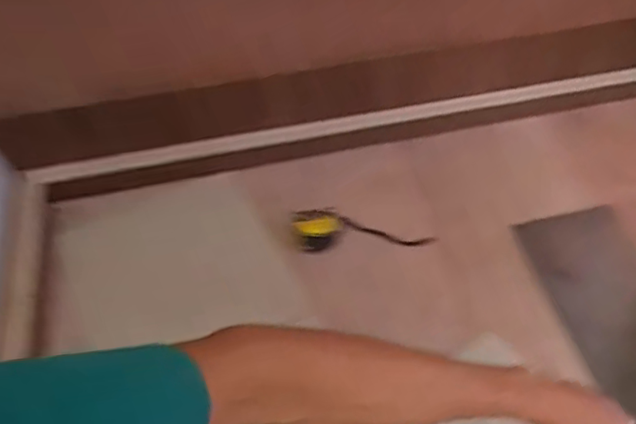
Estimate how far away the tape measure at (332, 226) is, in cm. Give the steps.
Edge pixels: (298, 245), (434, 237)
Actual span ≈ 23.2 cm
Span in the image = √((434 - 298)² + (245 - 237)²) = 136 px
Focal length ≈ 580 px
Distance from the camera = focal length × actual span / span in the image = 580 × 23.2 / 136 = 98.9 cm
